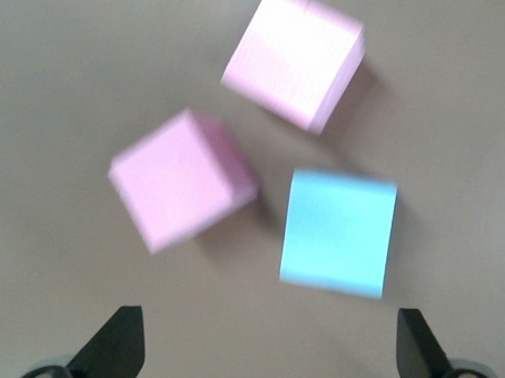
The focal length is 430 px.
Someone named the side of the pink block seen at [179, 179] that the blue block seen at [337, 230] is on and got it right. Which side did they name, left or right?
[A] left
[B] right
[B] right
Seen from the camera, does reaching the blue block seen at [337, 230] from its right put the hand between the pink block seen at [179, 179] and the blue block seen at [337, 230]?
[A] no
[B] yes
[A] no
